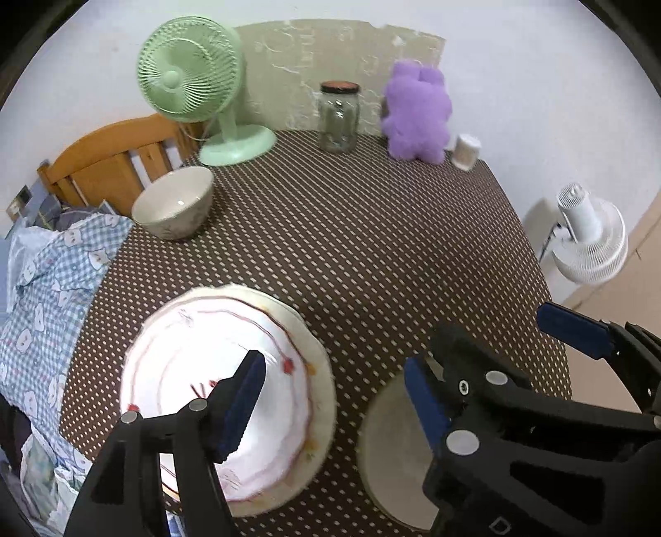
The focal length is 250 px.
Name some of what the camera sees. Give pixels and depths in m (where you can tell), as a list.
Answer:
- cream plate (324, 371): 0.192 m
- white flower-patterned plate (198, 364): 0.201 m
- green fan (190, 70)
- purple plush toy (417, 111): 0.368 m
- small white cup (464, 150): 0.415 m
- beige bowl (173, 203): 0.309 m

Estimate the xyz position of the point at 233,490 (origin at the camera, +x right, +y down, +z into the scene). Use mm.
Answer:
(-71, 146, 129)

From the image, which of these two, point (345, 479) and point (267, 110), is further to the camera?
point (267, 110)

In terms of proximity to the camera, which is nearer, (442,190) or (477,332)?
(477,332)

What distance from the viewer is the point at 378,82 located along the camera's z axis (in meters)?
0.402

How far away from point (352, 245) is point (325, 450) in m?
0.236

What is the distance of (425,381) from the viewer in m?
0.085

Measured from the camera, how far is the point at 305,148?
456 mm

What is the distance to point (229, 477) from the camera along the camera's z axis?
137 millimetres

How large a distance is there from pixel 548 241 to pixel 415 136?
0.478 m

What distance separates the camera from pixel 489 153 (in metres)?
0.492

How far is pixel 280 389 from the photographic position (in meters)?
0.183

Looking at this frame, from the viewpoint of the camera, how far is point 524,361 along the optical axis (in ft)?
0.778

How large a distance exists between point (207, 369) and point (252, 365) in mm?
130

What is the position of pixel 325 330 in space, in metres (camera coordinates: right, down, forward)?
(-0.008, 0.043, 0.255)

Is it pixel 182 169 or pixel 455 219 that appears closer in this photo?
pixel 182 169

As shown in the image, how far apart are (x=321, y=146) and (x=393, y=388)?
1.473 feet

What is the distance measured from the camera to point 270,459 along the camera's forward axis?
0.148 metres
